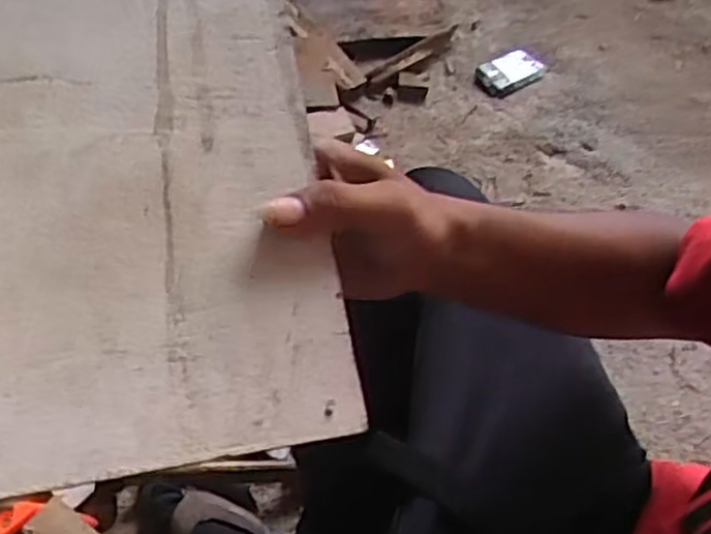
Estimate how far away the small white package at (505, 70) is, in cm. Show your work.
Edge pixels: (479, 87), (540, 60)
Physical span ≈ 11.5 cm
Span in pixels = √((540 - 479)² + (87 - 60)²) = 67 px
Focal length ≈ 740 px
Depth = focal length · physical span / span in pixels = 740 · 11.5 / 67 = 127.0 cm
